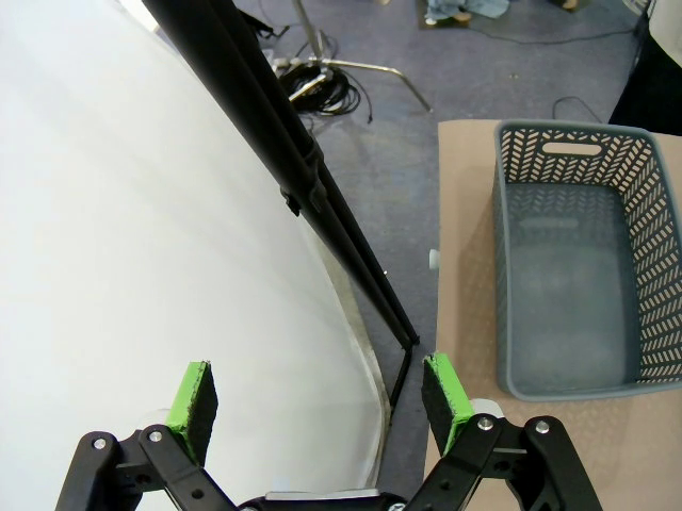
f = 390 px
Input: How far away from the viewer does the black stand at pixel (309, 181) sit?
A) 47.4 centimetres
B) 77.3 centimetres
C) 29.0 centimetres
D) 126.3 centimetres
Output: C) 29.0 centimetres
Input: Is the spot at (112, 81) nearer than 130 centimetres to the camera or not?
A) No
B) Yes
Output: B) Yes
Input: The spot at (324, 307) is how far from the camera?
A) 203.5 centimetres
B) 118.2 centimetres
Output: B) 118.2 centimetres
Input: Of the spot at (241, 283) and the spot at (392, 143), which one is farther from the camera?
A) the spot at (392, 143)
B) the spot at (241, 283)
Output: A) the spot at (392, 143)
